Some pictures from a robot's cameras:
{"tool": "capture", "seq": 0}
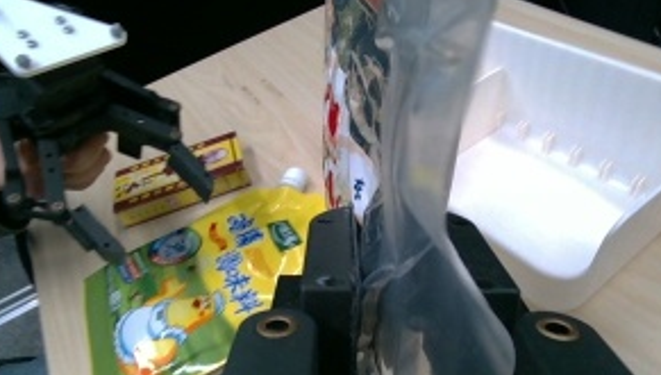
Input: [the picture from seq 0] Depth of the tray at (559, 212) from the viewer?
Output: 360 millimeters.
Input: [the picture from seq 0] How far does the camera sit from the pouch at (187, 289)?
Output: 350 millimeters.
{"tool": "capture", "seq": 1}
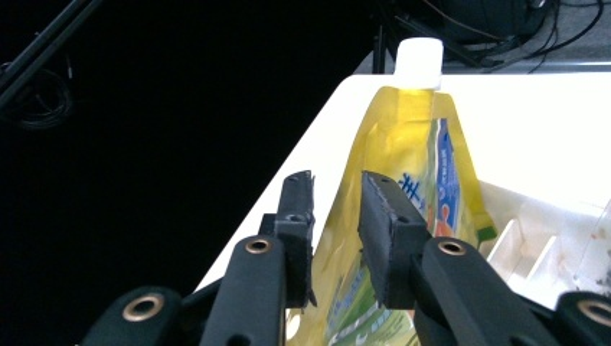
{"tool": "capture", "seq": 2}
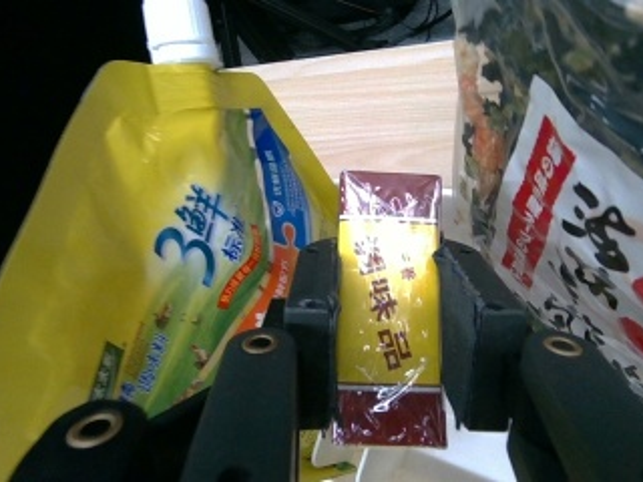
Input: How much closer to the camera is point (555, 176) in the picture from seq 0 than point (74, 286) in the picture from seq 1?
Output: 484 millimeters.
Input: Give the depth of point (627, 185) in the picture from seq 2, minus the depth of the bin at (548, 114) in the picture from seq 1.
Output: -222 millimeters.
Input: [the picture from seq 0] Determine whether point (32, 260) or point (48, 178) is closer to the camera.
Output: Point (48, 178).
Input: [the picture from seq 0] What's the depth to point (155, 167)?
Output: 464 millimeters.
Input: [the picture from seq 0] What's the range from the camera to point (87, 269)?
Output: 421 millimeters.
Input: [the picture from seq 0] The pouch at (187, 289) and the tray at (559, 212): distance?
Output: 277 millimeters.
